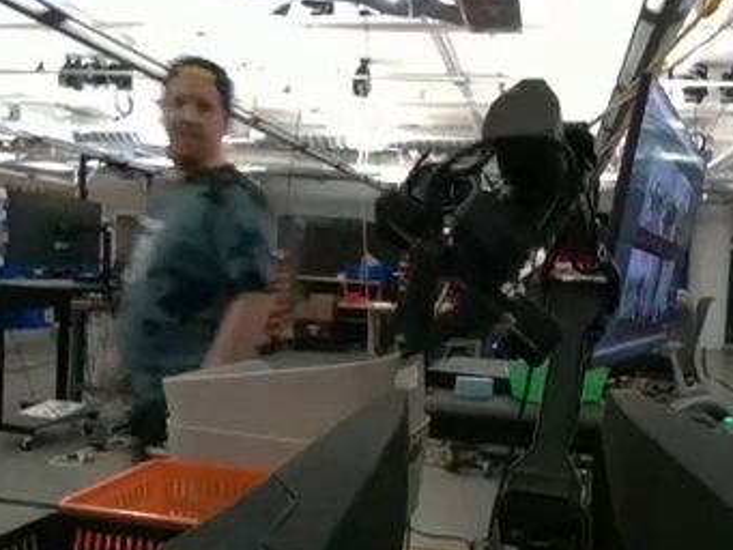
Find the distance between pixel <448, 415> and the camera. Answer: 1.10 meters
Which one is closer to the lens, pixel <351, 263> or pixel <682, 531>, in this image? Answer: pixel <682, 531>
What distance is there between pixel <308, 252> and pixel <448, 415>? Answer: 4.17 meters
Can you measure pixel <682, 531> to pixel <22, 435>? Answer: 4.30 meters
depth from camera for pixel <121, 121> Answer: 5.25 meters
